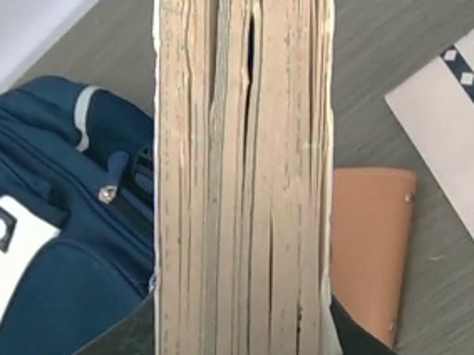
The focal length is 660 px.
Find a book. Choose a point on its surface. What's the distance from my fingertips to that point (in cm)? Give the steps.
Where the fingertips would meet: at (246, 282), depth ≈ 14.9 cm
Book: at (243, 138), depth ≈ 9.3 cm
Ahead = object depth − fingertip depth = 9.3 − 14.9 = -5.6 cm
Right of the fingertips ≈ 0.1 cm
Down from the fingertips ≈ -2.7 cm
Straight-line distance = √(ahead² + right² + down²) = √((-5.6)² + 0.1² + (-2.7)²) = 6.2 cm
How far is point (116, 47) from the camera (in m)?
0.57
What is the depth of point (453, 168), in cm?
37.1
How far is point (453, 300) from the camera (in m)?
0.35
